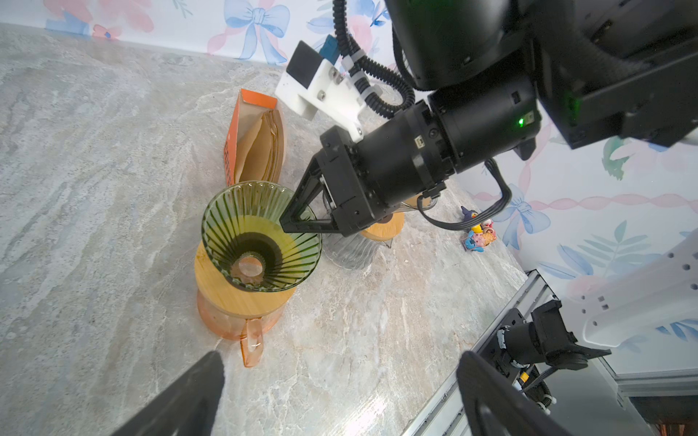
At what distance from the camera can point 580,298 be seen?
346mm

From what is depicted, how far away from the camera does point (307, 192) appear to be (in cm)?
21.7

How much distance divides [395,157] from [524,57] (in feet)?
0.279

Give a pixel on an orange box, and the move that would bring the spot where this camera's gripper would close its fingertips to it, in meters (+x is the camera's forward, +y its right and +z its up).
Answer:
(231, 150), offset (0.264, -0.163, 0.150)

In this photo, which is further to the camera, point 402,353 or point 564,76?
point 402,353

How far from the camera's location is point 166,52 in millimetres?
464

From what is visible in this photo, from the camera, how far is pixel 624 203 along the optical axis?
0.532 metres

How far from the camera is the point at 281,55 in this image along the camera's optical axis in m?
0.625

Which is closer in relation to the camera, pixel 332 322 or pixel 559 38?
pixel 559 38

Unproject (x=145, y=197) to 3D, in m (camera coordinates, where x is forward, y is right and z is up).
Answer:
(0.325, -0.263, 0.033)

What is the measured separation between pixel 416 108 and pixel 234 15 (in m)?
0.554

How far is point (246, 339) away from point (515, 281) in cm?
65.5

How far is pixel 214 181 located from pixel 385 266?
319 millimetres

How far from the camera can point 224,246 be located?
0.743 ft

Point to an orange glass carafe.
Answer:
[226, 320]

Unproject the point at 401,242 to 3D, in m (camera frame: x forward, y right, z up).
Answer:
(0.502, 0.120, -0.038)

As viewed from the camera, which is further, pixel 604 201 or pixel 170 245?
pixel 604 201

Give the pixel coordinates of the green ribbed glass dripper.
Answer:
(261, 233)

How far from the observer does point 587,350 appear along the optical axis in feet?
1.169

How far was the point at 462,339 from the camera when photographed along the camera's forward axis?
0.449 metres

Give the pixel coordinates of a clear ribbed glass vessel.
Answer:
(351,254)
